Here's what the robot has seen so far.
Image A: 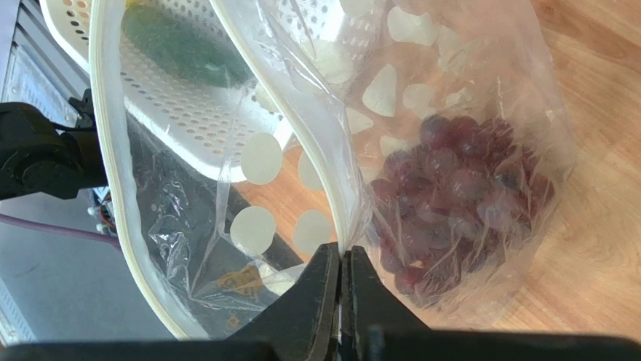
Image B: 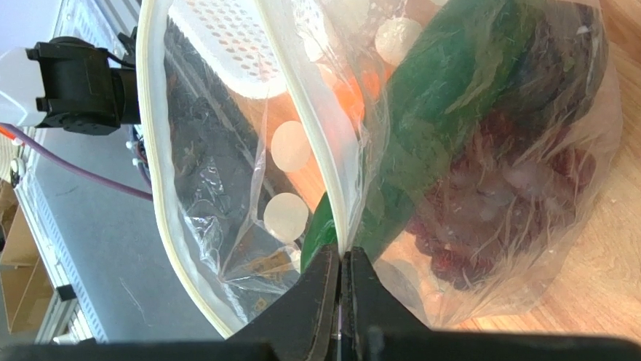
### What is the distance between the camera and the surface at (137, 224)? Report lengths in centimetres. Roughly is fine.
About 67 cm

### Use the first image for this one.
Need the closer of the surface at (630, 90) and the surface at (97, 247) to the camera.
The surface at (630, 90)

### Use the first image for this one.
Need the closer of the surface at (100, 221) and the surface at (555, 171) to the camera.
The surface at (555, 171)

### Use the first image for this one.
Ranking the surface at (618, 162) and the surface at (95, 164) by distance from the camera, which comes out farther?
The surface at (95, 164)

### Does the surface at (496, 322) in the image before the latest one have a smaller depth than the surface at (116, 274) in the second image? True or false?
True

